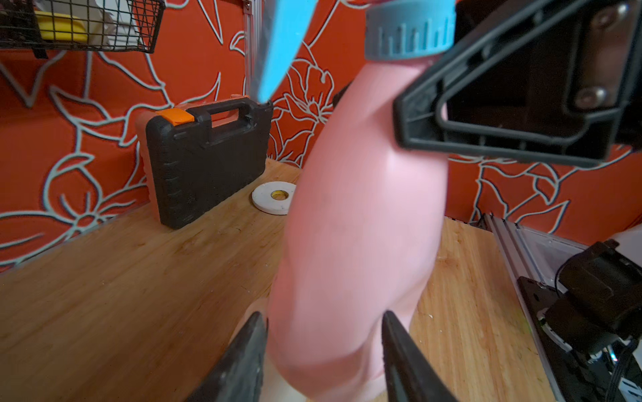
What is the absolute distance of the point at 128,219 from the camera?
0.41m

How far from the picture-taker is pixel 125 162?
1.424 feet

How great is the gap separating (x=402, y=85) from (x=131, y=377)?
347 millimetres

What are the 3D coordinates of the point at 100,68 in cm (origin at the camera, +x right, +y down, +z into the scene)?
(-36.3, -18.9, 36.2)

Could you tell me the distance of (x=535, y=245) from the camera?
52.4 cm

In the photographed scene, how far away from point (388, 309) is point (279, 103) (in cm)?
72.3

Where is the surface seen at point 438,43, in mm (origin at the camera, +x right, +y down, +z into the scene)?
(39, -48, 76)

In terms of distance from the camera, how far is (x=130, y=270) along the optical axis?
1.075 ft

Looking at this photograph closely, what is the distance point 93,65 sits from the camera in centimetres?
35.4

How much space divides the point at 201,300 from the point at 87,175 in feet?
0.99

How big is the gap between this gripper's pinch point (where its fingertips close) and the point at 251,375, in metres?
0.03

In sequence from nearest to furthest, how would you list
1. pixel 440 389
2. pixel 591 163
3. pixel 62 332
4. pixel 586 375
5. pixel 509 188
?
pixel 440 389 < pixel 591 163 < pixel 62 332 < pixel 586 375 < pixel 509 188

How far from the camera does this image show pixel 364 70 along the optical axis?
86mm

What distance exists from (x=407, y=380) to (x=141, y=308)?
351mm

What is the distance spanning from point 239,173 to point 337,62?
1.227 ft

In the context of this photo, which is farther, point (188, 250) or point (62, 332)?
point (188, 250)

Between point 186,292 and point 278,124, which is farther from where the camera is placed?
point 278,124

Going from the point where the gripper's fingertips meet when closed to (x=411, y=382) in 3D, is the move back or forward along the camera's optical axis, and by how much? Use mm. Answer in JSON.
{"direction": "back", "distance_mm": 32}

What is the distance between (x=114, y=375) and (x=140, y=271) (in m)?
0.13

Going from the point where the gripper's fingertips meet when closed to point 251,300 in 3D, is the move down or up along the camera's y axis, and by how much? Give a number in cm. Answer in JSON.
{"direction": "down", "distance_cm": 8.9}

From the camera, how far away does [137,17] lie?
0.27m

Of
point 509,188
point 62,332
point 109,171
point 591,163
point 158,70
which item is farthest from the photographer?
point 509,188

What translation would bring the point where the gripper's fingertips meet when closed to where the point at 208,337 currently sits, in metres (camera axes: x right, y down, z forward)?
(-0.141, 0.112, 0.176)

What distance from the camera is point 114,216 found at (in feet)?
1.43

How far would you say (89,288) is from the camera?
0.978 feet

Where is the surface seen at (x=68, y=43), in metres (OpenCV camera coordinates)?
(-0.262, -0.143, 0.228)

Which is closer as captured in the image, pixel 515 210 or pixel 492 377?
pixel 492 377
